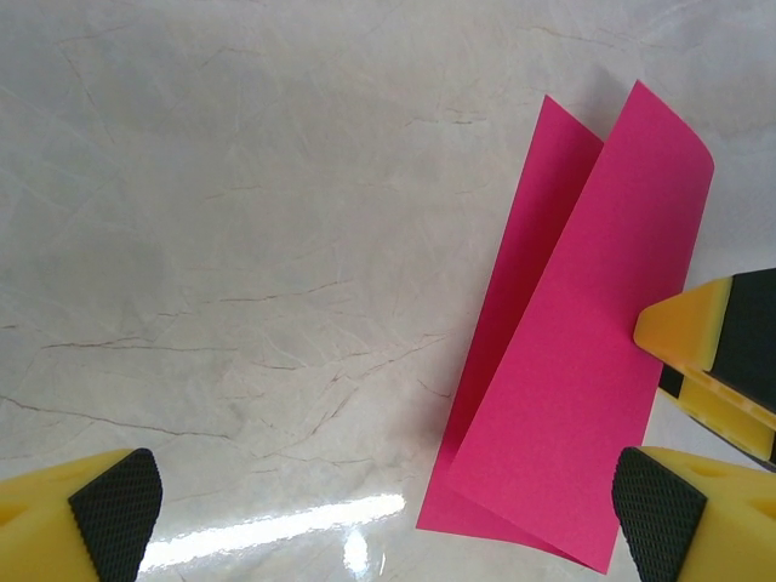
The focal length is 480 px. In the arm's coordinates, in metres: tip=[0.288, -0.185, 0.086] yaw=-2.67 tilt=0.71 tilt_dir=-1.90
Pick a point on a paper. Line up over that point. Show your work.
Paper: pixel (570, 352)
Where the gripper would land: (271, 406)
Offset right in the picture: about 0.112 m
Offset up in the picture: about 0.013 m
Picture right, in the arm's axes = (cos(yaw), sin(yaw)) = (cos(-2.67), sin(-2.67)) = (-0.891, -0.454)
Picture up, in the arm's axes = (-sin(yaw), cos(yaw)) = (0.454, -0.891)
Move = offset right * picture right + offset up * picture up = 0.112 * (-0.891, -0.454) + 0.013 * (0.454, -0.891) = (-0.094, -0.062) m
Goal = tip + move = (0.288, -0.185) + (-0.094, -0.062) = (0.194, -0.247) m
Distance to move = sqrt((-0.094)^2 + (-0.062)^2) = 0.113 m
Lined up to begin with (within 0.02 m)? 0.113 >= 0.02, so no
